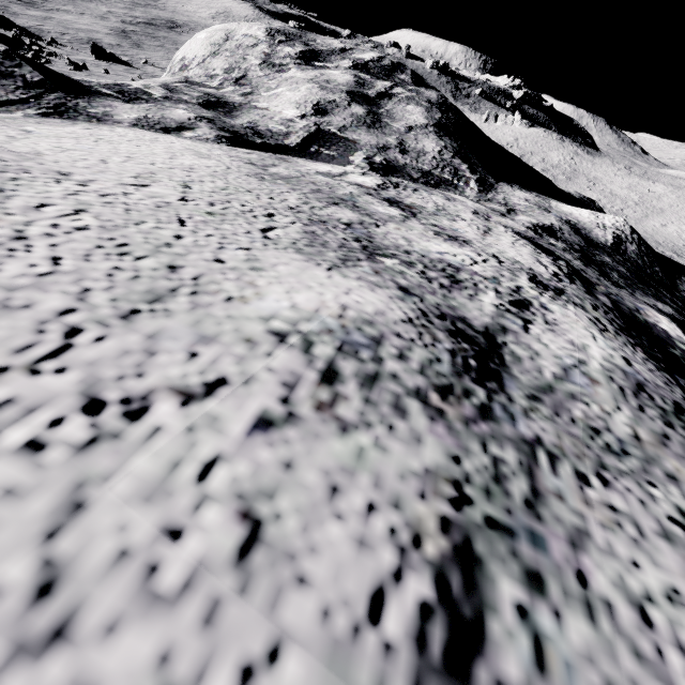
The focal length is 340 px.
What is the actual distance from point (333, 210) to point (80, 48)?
196ft

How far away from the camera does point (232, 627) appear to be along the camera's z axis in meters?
0.30

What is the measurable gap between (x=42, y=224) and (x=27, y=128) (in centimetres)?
113

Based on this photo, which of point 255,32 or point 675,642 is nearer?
point 675,642

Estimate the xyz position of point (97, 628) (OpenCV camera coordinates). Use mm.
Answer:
(-195, 228, 272)

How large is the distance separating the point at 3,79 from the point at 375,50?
15.7 feet

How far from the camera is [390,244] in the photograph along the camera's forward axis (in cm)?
127

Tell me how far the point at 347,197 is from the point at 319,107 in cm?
245

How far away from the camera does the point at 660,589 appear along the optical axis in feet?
1.54

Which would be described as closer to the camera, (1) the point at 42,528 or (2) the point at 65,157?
(1) the point at 42,528

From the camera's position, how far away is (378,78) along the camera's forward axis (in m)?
4.42

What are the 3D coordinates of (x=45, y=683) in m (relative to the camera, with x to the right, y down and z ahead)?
(-0.21, 0.24, 0.24)

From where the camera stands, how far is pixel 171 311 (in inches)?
24.0

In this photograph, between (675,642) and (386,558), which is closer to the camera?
(386,558)

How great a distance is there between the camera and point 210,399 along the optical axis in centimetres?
47

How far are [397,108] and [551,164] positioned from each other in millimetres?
66064

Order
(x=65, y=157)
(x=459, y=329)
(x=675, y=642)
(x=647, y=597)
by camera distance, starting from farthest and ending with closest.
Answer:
1. (x=65, y=157)
2. (x=459, y=329)
3. (x=647, y=597)
4. (x=675, y=642)

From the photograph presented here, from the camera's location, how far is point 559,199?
5.07 metres

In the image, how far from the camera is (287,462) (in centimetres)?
44

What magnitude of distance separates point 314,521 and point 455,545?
18 cm

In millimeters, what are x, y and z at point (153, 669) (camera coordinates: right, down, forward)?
(-146, 253, 265)

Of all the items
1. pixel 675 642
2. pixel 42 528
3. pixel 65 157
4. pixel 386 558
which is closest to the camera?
pixel 42 528

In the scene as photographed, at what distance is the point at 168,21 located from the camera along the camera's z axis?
7700 centimetres
